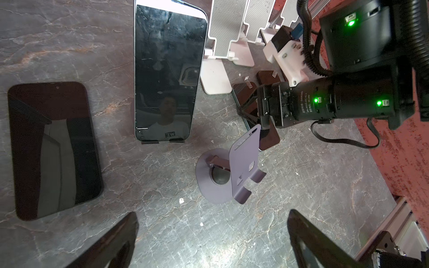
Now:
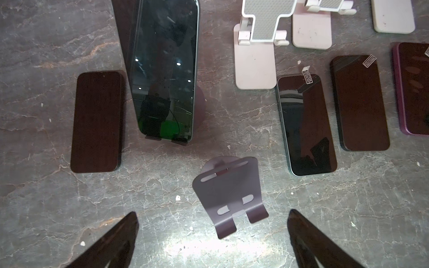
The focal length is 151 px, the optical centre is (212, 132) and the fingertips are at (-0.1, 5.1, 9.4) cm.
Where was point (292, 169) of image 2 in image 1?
[258, 147]
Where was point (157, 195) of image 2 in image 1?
[159, 206]
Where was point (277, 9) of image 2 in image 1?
[229, 36]
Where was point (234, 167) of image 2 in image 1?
[252, 133]
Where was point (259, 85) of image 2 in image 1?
[221, 91]
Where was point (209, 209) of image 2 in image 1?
[233, 180]
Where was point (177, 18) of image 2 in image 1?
[192, 29]
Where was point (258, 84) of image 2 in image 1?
[220, 90]
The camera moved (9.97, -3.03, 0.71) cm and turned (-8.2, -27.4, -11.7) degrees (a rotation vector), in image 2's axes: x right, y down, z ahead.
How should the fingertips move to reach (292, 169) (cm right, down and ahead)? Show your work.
Same point in image 1: (258, 147)
Lens distortion: small
Corrected for the turn = (258, 147) rotated by (8.2, 27.4, 11.7) degrees = (354, 147)
Shift in x = 354 - 292 = 62 px
Pixels from centre = 354 - 212 = 142 px
Depth = (focal length * move right - pixels from centre * move ahead) / shift = (151 * 9.97 - 142 * 0.71) / 62 = (1505.47 - 100.82) / 62 = 1404.65 / 62 = 22.7 cm
Right of the camera ≈ 11.9 cm
Down from the camera ≈ 5.2 cm
From the fingertips = (right, down, depth) - fingertips = (11.9, 5.2, 22.7) - (-0.1, 5.1, 9.4) = (12.0, 0.1, 13.3) cm
Would closing now pinch that exact spot? no
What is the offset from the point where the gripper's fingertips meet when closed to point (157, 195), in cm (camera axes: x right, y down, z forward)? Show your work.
Same point in image 1: (159, 206)
Lens distortion: small
Corrected for the turn = (159, 206) rotated by (8.2, 27.4, 11.7) degrees = (224, 173)
Shift in x = 224 - 157 = 67 px
Pixels from centre = 224 - 212 = 12 px
Depth = (focal length * move right - pixels from centre * move ahead) / shift = (151 * 9.97 - 12 * 0.71) / 67 = (1505.47 - 8.52) / 67 = 1496.95 / 67 = 22.3 cm
Right of the camera ≈ -8.2 cm
Down from the camera ≈ 8.6 cm
From the fingertips = (right, down, depth) - fingertips = (-8.2, 8.6, 22.3) - (-0.1, 5.1, 9.4) = (-8.1, 3.5, 12.9) cm
Would closing now pinch that exact spot? no
